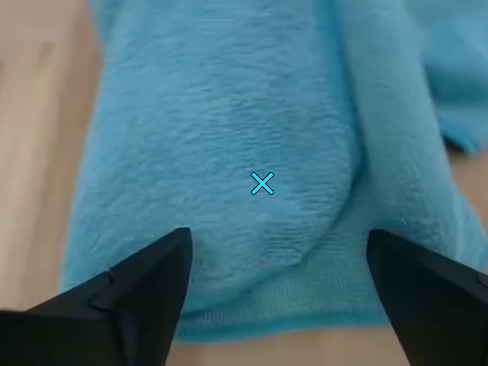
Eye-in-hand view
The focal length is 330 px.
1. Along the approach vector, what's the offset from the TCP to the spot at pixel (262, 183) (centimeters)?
1.8 cm ahead.
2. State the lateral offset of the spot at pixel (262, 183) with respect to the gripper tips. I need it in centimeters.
Maybe 0.7 cm left.
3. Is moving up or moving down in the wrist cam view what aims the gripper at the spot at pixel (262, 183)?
Up, in its own frame.
